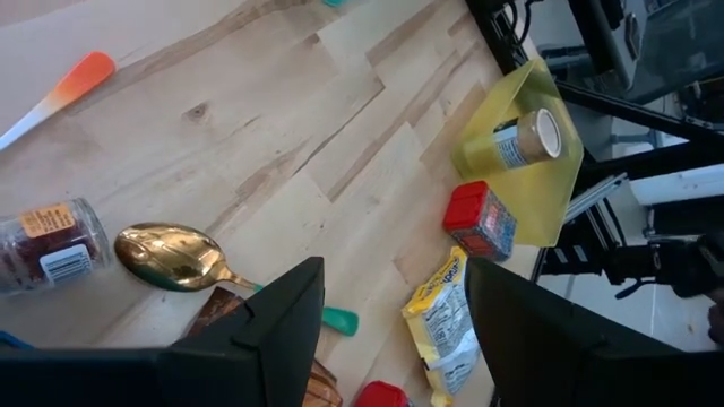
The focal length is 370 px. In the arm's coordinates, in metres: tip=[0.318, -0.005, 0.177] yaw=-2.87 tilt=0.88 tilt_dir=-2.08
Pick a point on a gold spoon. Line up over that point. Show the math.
Gold spoon: pixel (170, 259)
Going straight down, the gripper lands at: (208, 282)
Offset right in the picture ≈ -0.024 m
Offset up in the picture ≈ 0.014 m
Picture right, in the arm's axes = (cos(yaw), sin(yaw)) = (cos(-2.87), sin(-2.87)) = (-0.963, -0.268)
Picture up, in the arm's axes = (-sin(yaw), cos(yaw)) = (0.268, -0.963)
Move = offset right × picture right + offset up × picture up = -0.024 × (-0.963, -0.268) + 0.014 × (0.268, -0.963) = (0.027, -0.007) m
New position = tip + move = (0.318, -0.005) + (0.027, -0.007) = (0.345, -0.012) m
Length of the move = √(0.027² + (-0.007)²) = 0.028 m
Lined up already (within 0.02 m)? 0.028 ≥ 0.02, so no
